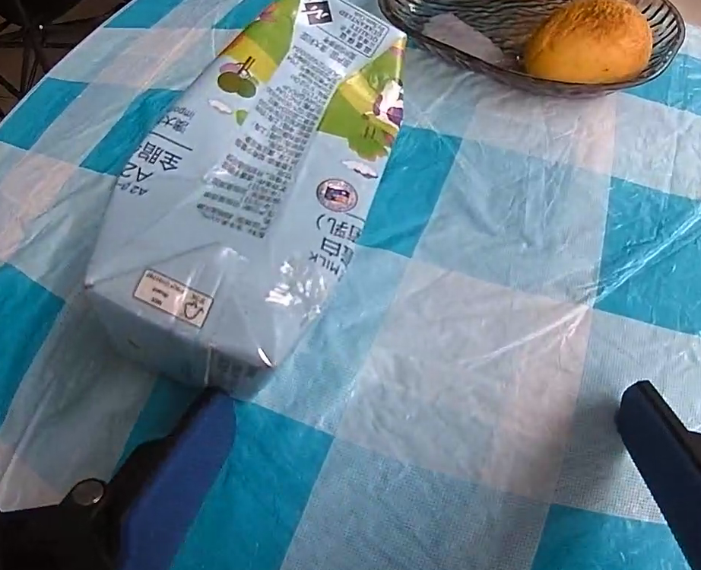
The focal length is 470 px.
Determine the distance from the point at (x=387, y=534) to the pale blue milk carton at (x=253, y=177). -> Approximately 8.8 cm.
